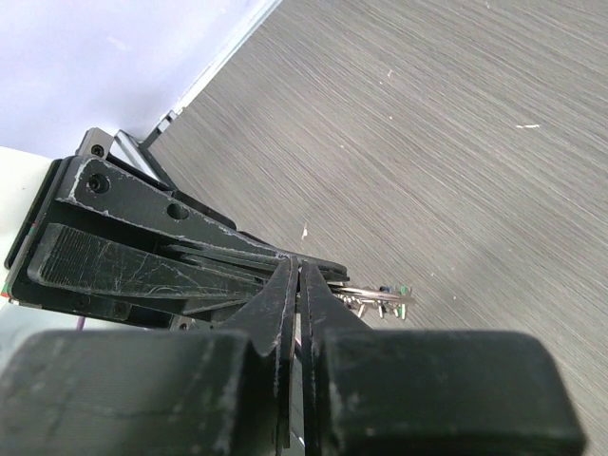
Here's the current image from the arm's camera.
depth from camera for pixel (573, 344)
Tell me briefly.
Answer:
Pixel (573, 344) lies at roughly 36.1 centimetres from the camera.
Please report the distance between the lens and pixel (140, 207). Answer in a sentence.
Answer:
From the look of it, pixel (140, 207) is 15.3 centimetres from the camera.
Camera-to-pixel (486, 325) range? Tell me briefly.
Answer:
Pixel (486, 325) has a depth from the camera of 39.1 centimetres.
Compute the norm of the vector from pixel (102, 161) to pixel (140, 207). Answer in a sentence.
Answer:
In the real scene, pixel (102, 161) and pixel (140, 207) are separated by 2.3 centimetres, point to point.
